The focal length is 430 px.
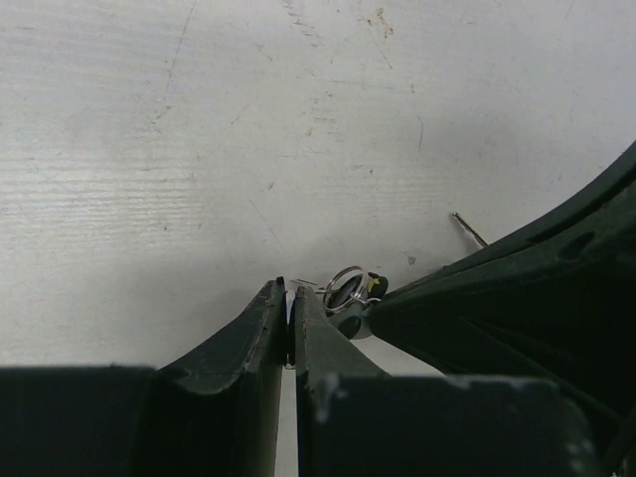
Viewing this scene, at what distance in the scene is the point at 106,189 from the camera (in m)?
0.18

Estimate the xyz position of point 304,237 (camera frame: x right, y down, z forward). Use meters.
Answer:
(-0.007, -0.001, 0.211)

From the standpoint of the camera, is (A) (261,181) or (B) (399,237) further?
(B) (399,237)

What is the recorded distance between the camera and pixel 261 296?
0.13m

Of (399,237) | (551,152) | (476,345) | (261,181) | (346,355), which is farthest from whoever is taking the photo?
(551,152)

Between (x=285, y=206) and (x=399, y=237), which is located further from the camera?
(x=399, y=237)

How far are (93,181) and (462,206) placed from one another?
0.619ft

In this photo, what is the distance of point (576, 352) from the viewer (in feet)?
0.37

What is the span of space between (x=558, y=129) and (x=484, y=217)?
0.08 metres

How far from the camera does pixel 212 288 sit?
0.19 metres

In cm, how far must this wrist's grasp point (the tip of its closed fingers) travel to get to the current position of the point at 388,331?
3.8

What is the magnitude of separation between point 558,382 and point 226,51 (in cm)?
18.5

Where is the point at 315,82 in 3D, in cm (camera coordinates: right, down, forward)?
(-0.1, -7.8, 21.6)

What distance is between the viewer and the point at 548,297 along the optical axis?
0.362 ft

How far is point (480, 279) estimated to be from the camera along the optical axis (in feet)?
0.40

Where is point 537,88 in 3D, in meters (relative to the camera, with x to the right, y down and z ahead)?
(0.135, -0.092, 0.269)

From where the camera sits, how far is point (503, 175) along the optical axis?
0.843ft

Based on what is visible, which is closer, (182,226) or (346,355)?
(346,355)

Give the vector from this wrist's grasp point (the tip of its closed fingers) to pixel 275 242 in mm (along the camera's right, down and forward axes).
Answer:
(-11, -17, 57)

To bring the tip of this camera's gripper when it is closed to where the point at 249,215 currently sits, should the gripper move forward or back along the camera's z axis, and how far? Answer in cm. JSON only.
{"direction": "forward", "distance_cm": 5.2}

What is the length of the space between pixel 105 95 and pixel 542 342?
0.612 ft

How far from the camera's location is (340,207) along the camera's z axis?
21.8 cm

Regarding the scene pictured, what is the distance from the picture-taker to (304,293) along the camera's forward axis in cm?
13.0

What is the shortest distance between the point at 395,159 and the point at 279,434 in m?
0.15

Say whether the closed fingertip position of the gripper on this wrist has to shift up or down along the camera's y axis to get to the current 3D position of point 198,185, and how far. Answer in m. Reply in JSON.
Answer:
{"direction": "up", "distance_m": 0.043}

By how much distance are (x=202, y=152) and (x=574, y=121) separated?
236 mm

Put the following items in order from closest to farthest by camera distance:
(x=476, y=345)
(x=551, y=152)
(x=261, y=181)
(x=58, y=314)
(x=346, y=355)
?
(x=346, y=355) → (x=476, y=345) → (x=58, y=314) → (x=261, y=181) → (x=551, y=152)
